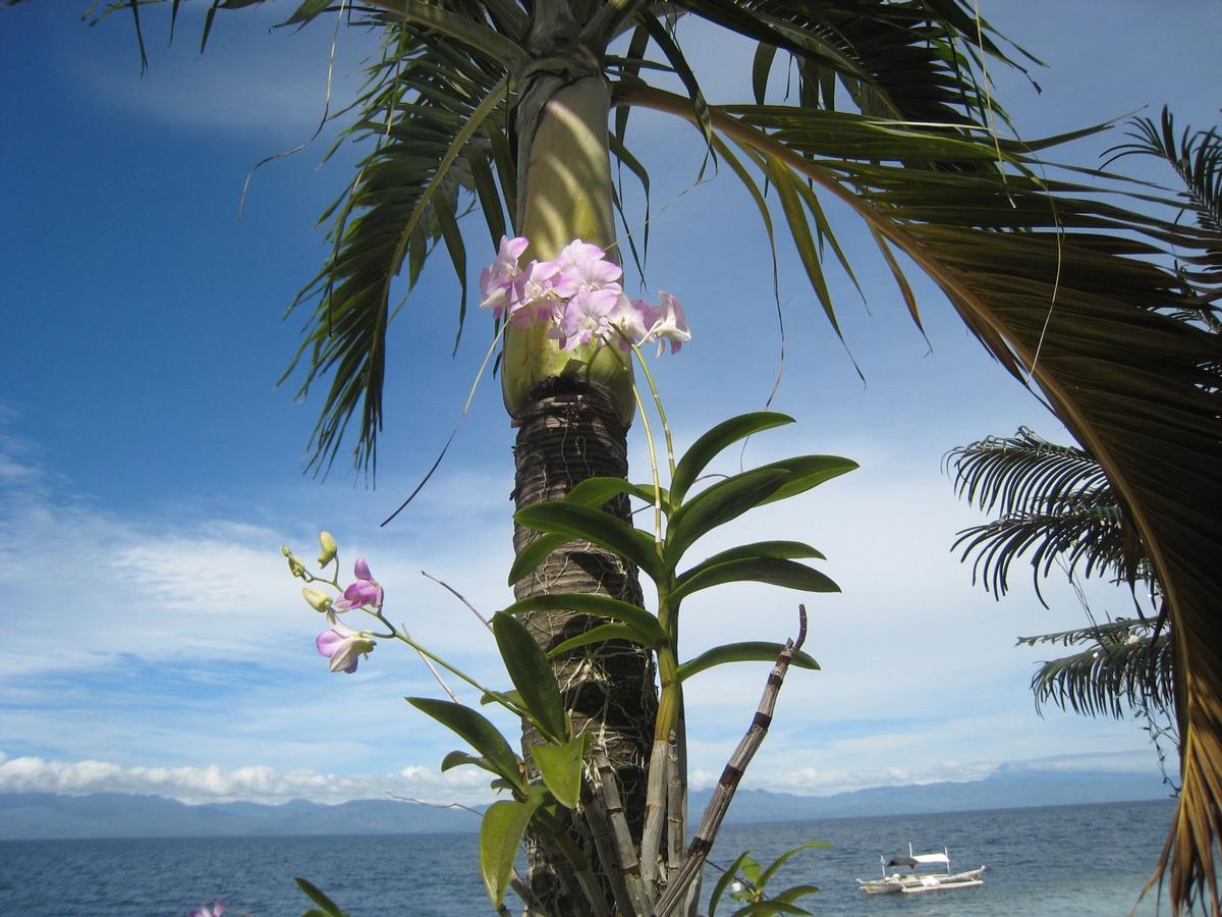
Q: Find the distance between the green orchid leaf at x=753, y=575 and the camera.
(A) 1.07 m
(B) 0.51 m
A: A
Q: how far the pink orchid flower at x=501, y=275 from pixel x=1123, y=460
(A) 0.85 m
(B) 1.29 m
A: A
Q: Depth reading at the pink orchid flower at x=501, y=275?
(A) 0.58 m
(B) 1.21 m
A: B
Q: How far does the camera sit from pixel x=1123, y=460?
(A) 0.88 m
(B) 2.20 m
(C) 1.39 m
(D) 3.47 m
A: C
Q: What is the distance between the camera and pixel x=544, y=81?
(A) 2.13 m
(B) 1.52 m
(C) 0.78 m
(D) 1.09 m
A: B
